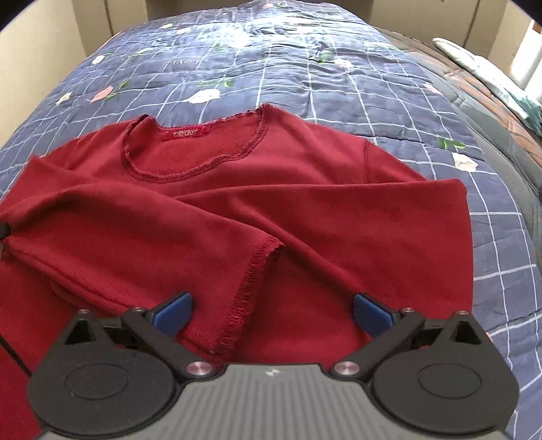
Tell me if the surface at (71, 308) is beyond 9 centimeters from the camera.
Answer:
yep
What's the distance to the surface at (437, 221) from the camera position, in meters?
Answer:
Estimated at 0.16 meters.
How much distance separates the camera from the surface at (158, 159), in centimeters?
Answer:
Roughly 24 centimeters from the viewpoint.
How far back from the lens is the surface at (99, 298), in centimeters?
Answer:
14 centimeters or so.
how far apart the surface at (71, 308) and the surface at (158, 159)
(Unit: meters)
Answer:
Looks like 0.17 meters.
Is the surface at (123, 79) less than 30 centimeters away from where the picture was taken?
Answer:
nope
